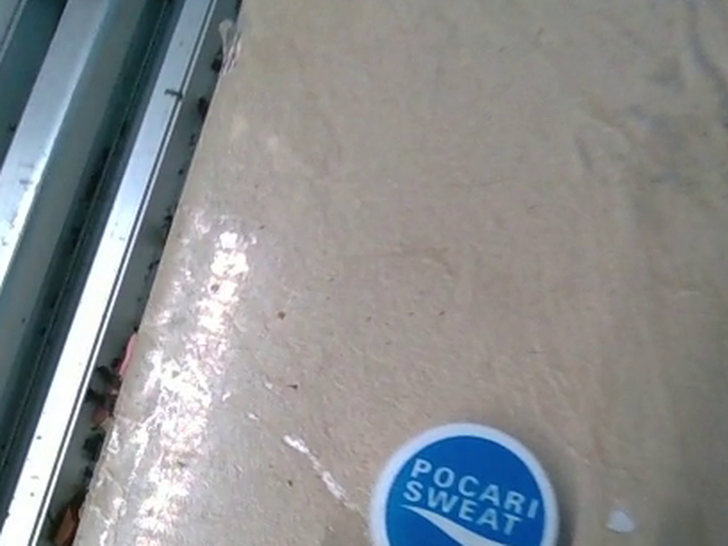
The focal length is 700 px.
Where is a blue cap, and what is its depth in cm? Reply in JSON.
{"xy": [466, 512], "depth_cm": 10.8}
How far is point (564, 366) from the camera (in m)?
0.13
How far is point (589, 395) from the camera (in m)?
0.12
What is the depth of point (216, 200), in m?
0.13
